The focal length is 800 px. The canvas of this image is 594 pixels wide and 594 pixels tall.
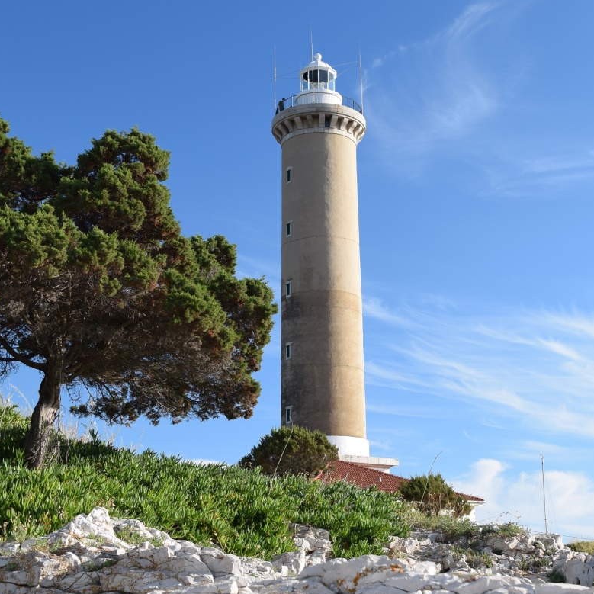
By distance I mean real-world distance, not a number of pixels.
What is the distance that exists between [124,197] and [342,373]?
17.2 metres

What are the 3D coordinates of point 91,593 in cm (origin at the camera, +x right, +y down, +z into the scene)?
(-195, 282, 763)

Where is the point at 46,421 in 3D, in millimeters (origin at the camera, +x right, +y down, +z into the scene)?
(-4585, 2276, 14792)

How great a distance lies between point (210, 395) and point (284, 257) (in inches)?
655

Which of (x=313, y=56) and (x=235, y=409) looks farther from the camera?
(x=313, y=56)

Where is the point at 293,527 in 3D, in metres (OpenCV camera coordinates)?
(-0.06, 3.58, 12.39)

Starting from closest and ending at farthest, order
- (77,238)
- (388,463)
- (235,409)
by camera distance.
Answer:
(77,238) → (235,409) → (388,463)

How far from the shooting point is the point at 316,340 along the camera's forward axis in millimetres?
31642

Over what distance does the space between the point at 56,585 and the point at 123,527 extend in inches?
74.0

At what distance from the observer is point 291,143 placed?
114 feet

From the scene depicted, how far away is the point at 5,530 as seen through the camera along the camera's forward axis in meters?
9.70

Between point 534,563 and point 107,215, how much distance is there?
981 centimetres

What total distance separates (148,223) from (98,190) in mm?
1480

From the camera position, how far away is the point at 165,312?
1508cm

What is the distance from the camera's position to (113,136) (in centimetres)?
1673

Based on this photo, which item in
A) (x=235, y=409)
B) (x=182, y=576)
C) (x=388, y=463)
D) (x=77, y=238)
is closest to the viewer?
(x=182, y=576)

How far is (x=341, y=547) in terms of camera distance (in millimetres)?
12184

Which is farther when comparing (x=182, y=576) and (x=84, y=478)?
(x=84, y=478)

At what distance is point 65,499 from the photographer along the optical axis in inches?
414

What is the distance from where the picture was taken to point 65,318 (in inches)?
598

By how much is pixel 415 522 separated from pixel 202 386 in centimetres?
537

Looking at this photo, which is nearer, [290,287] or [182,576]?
[182,576]

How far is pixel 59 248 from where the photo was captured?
44.7 feet
